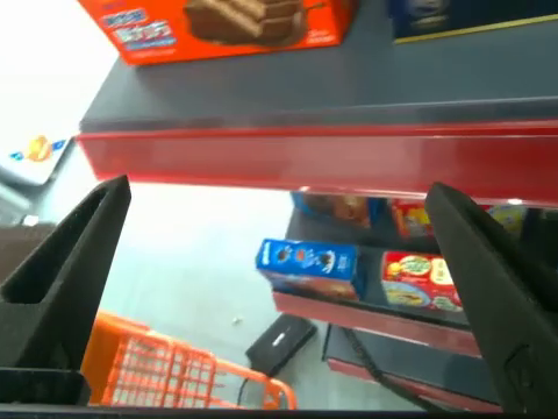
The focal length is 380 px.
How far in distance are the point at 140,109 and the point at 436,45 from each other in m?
0.18

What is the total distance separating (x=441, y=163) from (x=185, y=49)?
17.5cm

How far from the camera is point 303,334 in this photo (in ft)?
3.26

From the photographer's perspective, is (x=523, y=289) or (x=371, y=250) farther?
(x=371, y=250)

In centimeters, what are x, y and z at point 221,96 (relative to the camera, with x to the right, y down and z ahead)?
(-3.6, -7.0, 23.3)

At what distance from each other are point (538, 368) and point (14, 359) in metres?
0.10

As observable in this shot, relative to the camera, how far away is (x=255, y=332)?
1.10m

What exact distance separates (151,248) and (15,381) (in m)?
1.39

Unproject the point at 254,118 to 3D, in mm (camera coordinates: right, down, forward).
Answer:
(-15, -52, 217)

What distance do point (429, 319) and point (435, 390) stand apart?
0.38 metres

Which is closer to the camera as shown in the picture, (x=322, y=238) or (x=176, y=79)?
(x=176, y=79)

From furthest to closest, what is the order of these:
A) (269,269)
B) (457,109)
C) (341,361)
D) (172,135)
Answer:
(341,361) → (269,269) → (172,135) → (457,109)

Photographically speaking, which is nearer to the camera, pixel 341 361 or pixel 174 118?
pixel 174 118

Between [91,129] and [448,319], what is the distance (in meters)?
0.46

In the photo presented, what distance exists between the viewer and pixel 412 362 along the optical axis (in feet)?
2.62

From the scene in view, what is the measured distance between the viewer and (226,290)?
1.20m

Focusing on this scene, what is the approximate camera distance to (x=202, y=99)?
23.6 cm

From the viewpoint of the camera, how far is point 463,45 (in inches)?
7.76

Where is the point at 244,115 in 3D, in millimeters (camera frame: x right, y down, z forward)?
(-20, -54, 219)

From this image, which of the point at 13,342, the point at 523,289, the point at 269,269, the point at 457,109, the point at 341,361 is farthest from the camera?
the point at 341,361

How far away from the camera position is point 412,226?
0.54 meters

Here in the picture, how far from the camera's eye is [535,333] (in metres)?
0.08

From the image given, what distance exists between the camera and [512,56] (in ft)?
0.61
